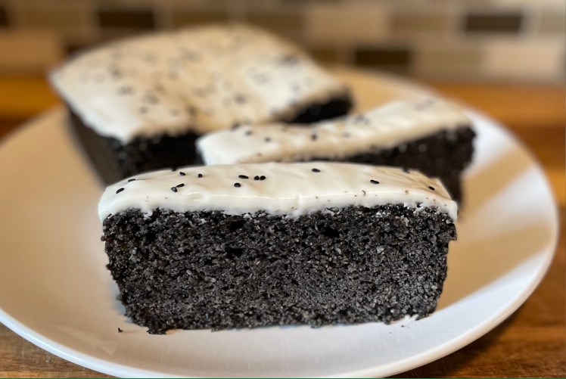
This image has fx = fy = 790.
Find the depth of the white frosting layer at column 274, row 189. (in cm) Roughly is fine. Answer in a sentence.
It's 25 cm away.
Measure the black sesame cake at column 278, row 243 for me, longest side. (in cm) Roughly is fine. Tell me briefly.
About 11 cm, I think.
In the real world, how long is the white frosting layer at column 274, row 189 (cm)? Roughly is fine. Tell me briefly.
Probably 11 cm.
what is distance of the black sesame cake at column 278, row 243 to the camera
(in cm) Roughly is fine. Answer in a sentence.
The depth is 25 cm.
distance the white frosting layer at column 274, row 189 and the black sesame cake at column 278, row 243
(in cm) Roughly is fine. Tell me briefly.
Approximately 2 cm.
